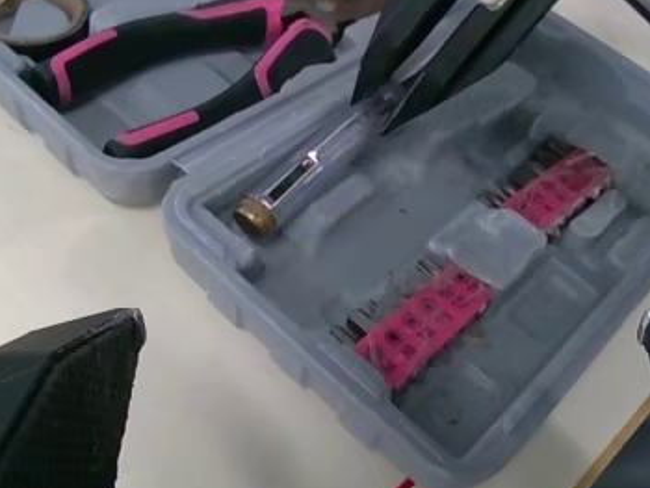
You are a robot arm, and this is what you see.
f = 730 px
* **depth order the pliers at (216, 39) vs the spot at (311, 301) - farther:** pliers at (216, 39)
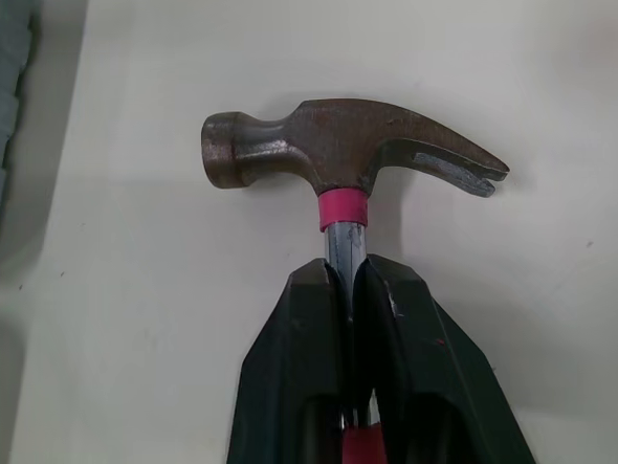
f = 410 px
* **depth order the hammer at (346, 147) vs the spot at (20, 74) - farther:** spot at (20, 74)
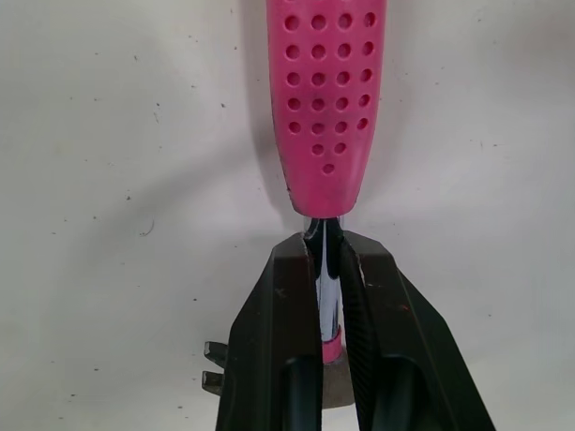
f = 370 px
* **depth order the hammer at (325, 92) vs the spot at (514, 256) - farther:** spot at (514, 256)
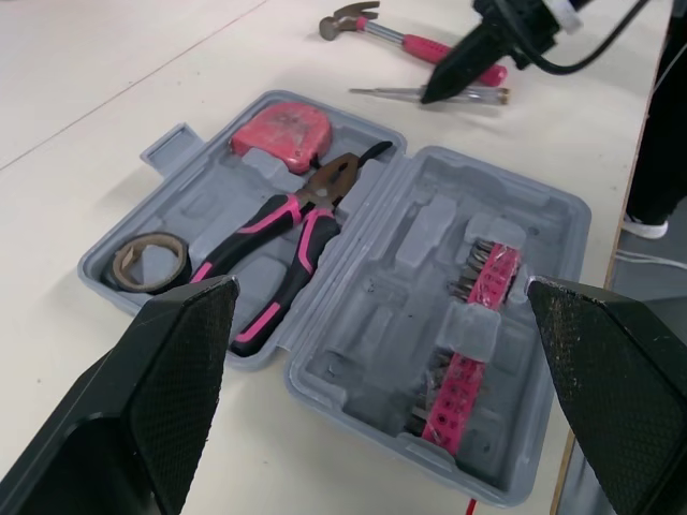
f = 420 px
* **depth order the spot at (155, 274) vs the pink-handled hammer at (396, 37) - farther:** pink-handled hammer at (396, 37)
